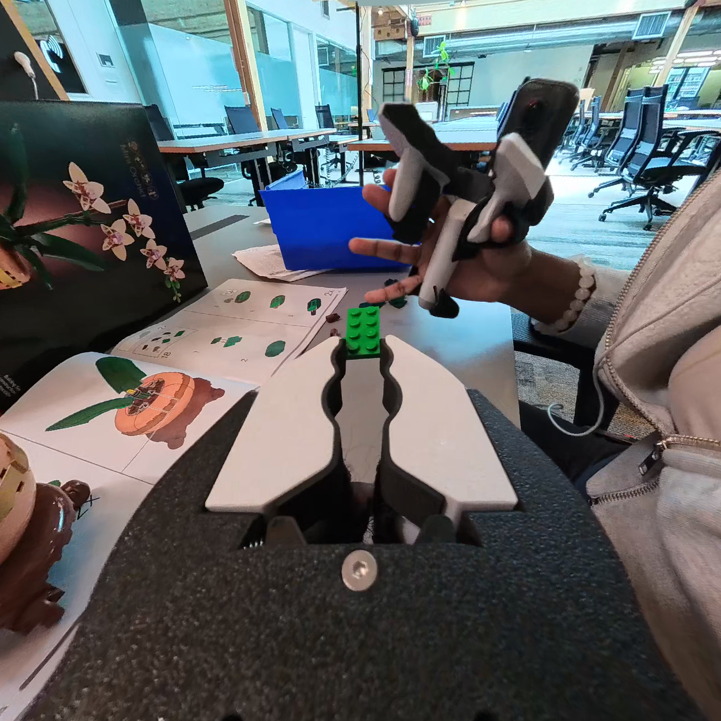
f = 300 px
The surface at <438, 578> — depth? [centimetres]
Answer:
4.9
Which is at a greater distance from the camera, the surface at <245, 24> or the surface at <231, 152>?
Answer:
surface at <245, 24>
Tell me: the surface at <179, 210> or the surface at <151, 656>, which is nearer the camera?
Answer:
surface at <151, 656>
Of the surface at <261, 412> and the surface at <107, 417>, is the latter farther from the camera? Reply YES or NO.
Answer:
YES
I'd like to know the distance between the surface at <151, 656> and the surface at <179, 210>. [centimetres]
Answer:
41.3
